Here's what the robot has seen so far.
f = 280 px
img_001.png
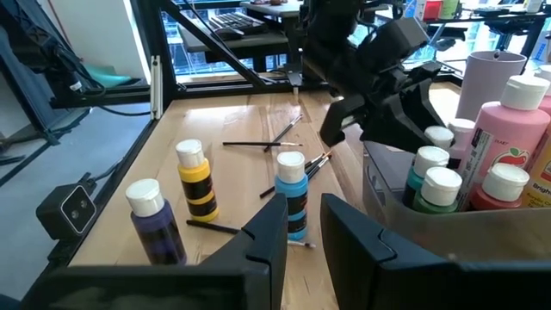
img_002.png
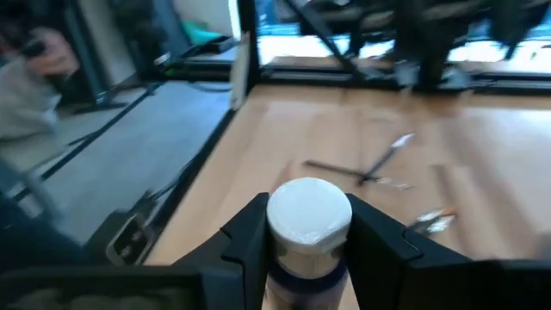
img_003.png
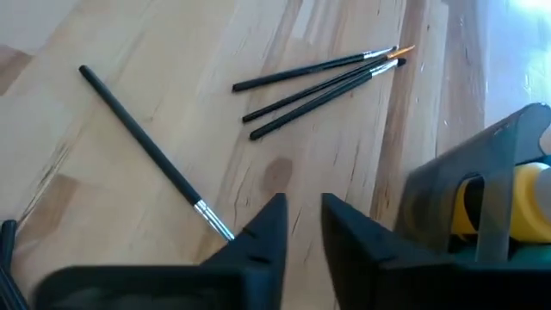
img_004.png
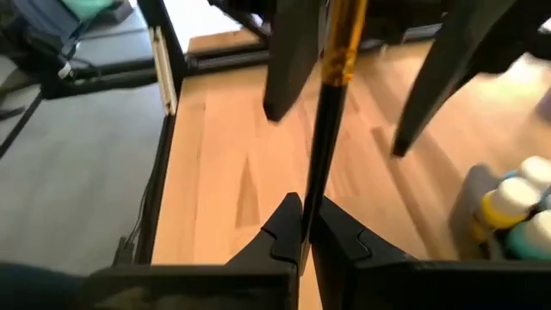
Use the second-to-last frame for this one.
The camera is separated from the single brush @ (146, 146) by 15.5 cm.
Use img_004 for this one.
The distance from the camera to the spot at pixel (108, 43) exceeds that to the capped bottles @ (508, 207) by 237.3 cm.
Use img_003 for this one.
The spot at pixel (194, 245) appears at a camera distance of 14.8 cm.
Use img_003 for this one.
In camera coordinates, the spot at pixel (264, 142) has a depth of 17.6 cm.
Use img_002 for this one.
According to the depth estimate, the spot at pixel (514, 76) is 53.9 cm from the camera.
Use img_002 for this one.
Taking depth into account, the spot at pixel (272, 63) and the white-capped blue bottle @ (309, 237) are 62.4 cm apart.
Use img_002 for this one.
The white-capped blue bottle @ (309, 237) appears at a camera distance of 8.0 cm.
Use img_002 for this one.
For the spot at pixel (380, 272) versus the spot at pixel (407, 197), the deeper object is the spot at pixel (407, 197).
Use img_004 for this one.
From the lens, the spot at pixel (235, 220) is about 35.4 cm away.
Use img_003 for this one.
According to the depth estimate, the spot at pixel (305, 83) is 19.7 cm from the camera.
